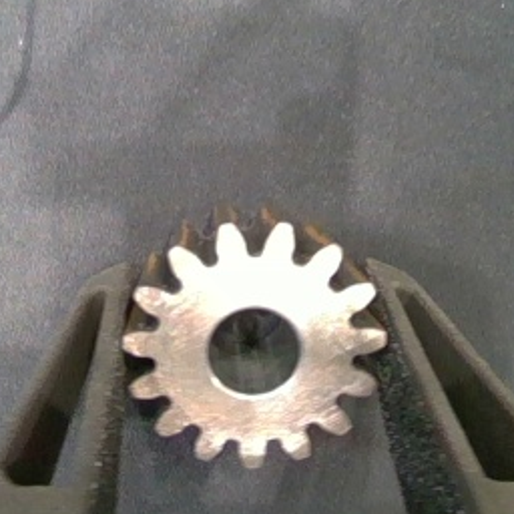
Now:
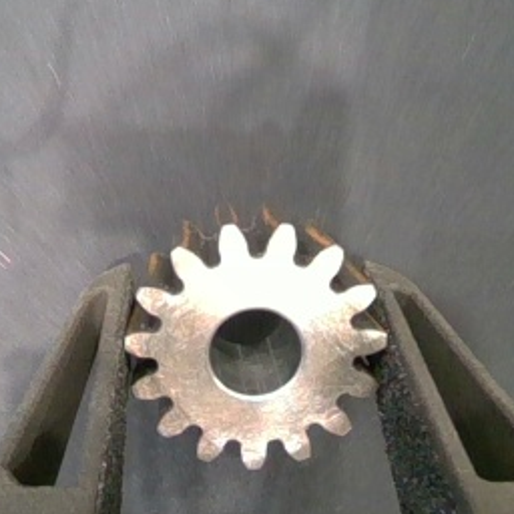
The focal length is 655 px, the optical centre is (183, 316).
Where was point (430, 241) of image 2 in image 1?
[450, 232]
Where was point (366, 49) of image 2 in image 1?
[380, 11]
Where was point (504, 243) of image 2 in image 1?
out of view
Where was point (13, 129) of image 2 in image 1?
out of view
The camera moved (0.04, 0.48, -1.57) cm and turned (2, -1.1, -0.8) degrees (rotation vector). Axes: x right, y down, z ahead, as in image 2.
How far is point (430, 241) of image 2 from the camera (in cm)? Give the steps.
In image 1: (450, 232)
Lens distortion: small
With the camera's turn undone = (450, 232) rotated by (-2, 1.1, 0.8) degrees = (465, 258)
Parallax in x = 465 - 430 = 35 px
Pixels from centre = 465 - 183 = 282 px
Depth = (focal length * move right - pixels from centre * move ahead) / parallax = (655 * 0.04 - 282 * (-1.57)) / 35 = (26.2 - (-442.74)) / 35 = 468.94 / 35 = 13.4 cm
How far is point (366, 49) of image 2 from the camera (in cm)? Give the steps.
In image 1: (380, 11)
Lens distortion: small
With the camera's turn undone = (380, 11) rotated by (-2, 1.1, 0.8) degrees = (395, 39)
Parallax in x = 395 - 366 = 29 px
Pixels from centre = 395 - 183 = 212 px
Depth = (focal length * move right - pixels from centre * move ahead) / parallax = (655 * 0.04 - 212 * (-1.57)) / 29 = (26.2 - (-332.84)) / 29 = 359.04 / 29 = 12.4 cm
